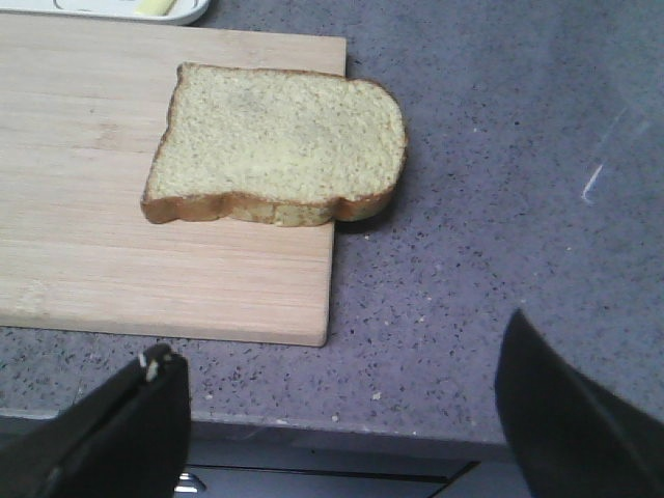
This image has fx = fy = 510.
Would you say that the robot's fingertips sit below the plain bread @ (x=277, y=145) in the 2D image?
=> Yes.
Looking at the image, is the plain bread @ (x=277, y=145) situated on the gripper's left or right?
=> Should be left.
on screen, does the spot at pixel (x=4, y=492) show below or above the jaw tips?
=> The spot at pixel (x=4, y=492) appears below the jaw tips in the photo.
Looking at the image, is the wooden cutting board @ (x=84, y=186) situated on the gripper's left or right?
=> Should be left.
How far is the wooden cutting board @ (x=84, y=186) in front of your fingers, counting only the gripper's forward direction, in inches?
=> About 7.3 inches.
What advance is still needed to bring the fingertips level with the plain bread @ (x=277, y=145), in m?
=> Estimated 0.195 meters.
